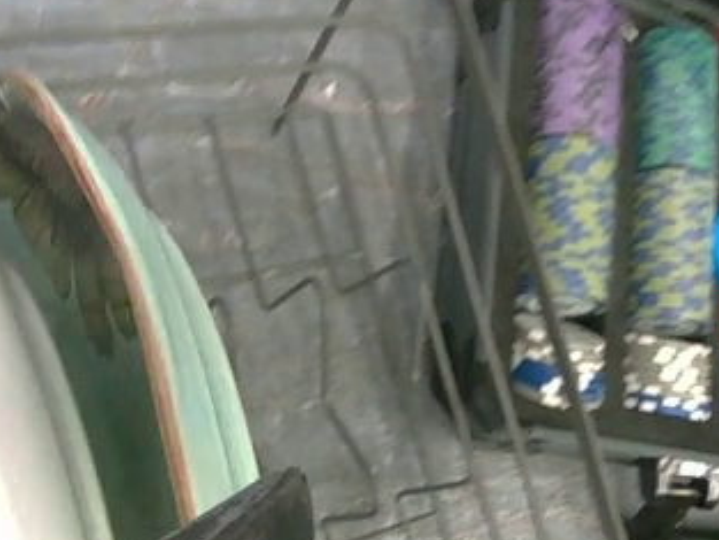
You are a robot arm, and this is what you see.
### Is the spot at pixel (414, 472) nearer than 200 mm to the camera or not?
nope

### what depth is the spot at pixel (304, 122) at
441 mm

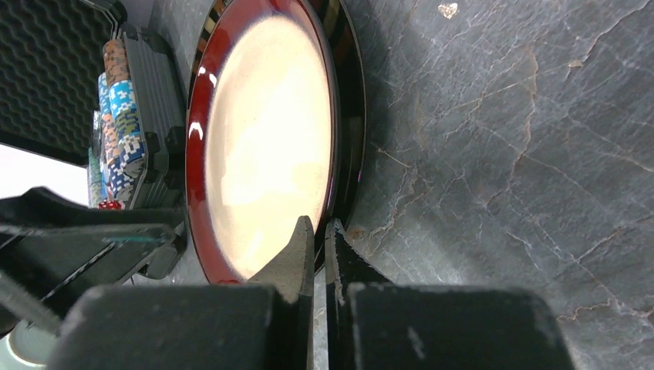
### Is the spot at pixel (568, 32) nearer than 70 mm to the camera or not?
nope

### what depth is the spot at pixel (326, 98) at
167 mm

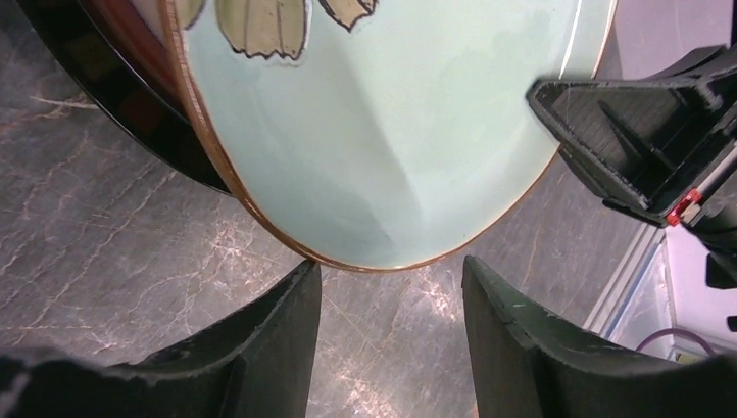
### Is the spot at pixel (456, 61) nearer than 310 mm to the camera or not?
yep

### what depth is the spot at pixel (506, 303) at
97 mm

